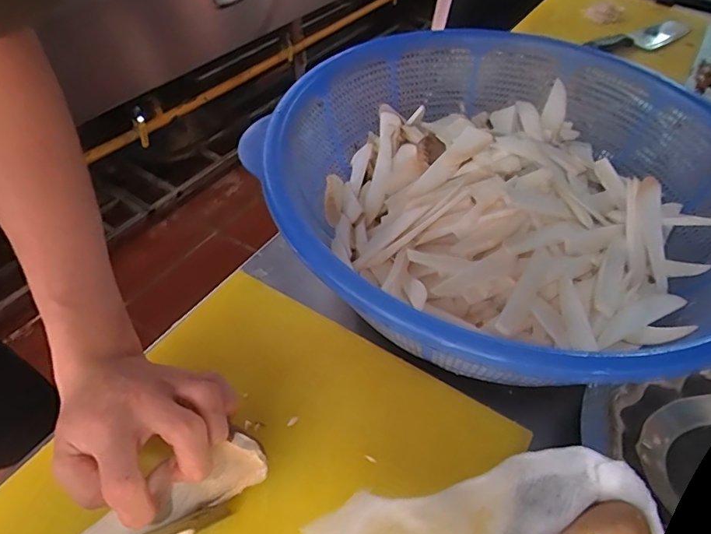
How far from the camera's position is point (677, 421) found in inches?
14.83

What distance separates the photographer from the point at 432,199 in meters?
0.413

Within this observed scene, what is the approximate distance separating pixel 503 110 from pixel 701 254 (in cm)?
25.6

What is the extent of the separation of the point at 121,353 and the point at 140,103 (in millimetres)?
1195

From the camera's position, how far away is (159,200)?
167.1 centimetres

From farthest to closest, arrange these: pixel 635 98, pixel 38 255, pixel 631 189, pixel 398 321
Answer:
pixel 635 98 > pixel 631 189 > pixel 38 255 > pixel 398 321

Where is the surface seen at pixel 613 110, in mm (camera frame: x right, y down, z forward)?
(306, -186, 543)

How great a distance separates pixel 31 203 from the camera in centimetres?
33.6

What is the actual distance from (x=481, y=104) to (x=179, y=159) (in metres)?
1.452

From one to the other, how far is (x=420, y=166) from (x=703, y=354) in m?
0.270

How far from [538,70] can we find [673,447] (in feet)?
1.357

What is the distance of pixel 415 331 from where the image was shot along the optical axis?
0.271 meters

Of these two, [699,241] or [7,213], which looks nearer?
[7,213]

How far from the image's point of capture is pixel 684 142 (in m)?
0.507

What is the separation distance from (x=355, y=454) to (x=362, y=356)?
3.10 inches

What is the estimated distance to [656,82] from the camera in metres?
0.514

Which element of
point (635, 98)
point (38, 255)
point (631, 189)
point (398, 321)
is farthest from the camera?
point (635, 98)

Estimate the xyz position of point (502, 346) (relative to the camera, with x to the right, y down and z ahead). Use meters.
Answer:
(0.083, 0.045, 0.260)

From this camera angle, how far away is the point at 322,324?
41.0cm

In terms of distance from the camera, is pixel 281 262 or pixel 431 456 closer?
pixel 431 456

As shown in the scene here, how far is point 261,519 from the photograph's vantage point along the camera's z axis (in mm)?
312

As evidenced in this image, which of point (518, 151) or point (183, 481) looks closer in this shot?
point (183, 481)

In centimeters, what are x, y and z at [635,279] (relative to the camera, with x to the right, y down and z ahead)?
(26.2, 1.1, 42.4)
